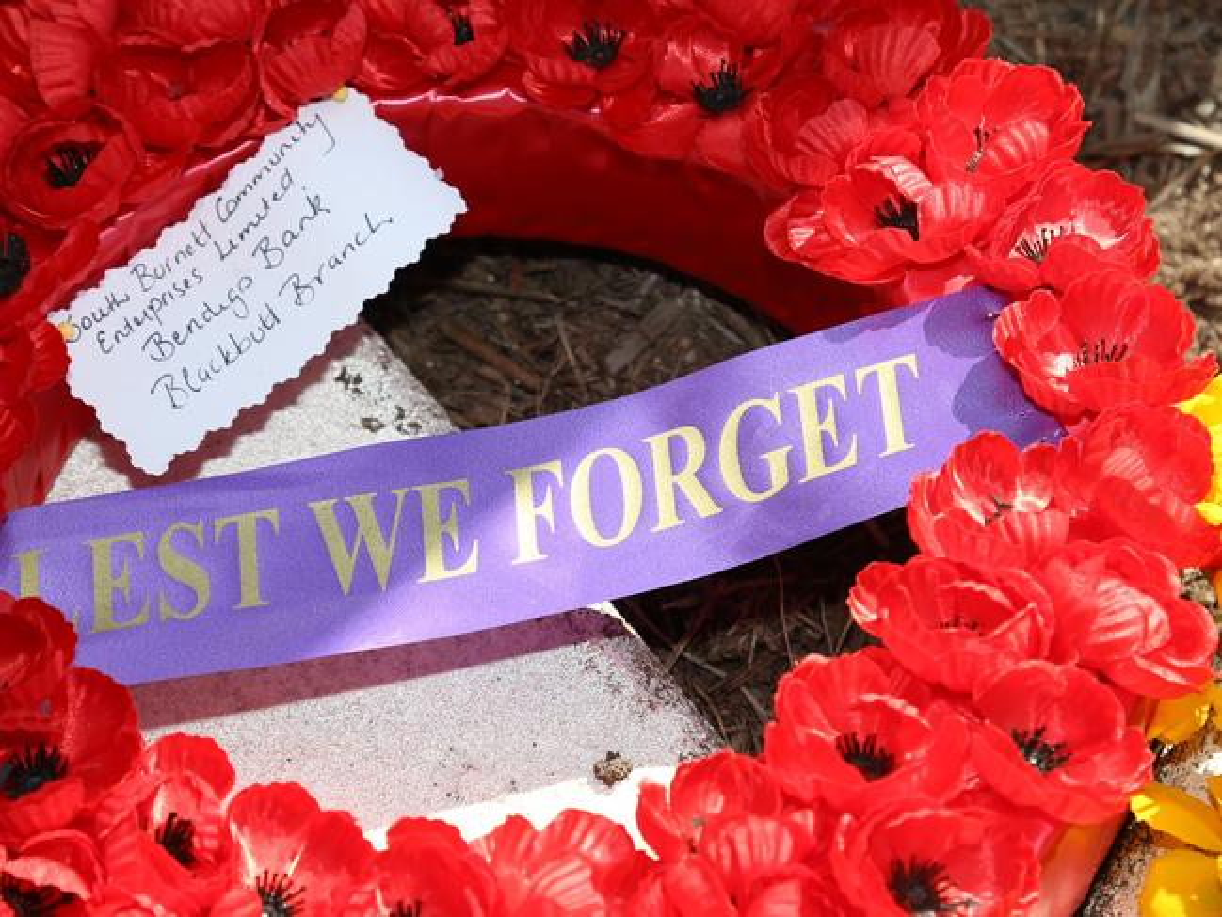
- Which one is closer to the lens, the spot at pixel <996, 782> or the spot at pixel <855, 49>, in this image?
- the spot at pixel <996, 782>
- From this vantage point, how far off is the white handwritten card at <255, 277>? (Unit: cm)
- 59.8cm
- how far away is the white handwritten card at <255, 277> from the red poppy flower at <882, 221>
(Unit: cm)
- 14.3cm
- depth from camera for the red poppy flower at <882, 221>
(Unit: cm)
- 56.6cm
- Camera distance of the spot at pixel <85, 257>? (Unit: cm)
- 57.3cm
